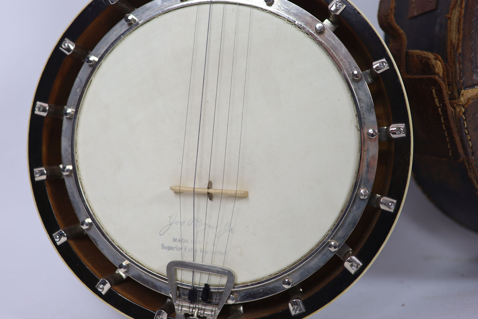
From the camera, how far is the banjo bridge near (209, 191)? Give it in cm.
31cm
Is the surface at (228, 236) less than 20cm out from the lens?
no
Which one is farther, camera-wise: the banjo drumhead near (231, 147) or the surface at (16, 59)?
the surface at (16, 59)
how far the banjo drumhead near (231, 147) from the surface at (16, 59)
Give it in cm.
32cm
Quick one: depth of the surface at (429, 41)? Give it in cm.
36cm
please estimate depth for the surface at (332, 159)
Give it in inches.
12in
